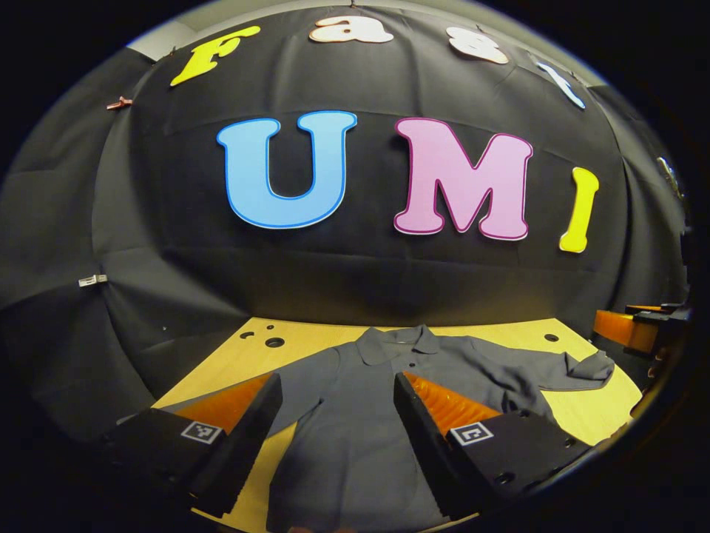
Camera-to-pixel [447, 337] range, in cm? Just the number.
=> 57.0
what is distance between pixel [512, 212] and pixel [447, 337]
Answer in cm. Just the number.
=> 40.2
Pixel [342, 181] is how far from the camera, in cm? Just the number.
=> 48.8
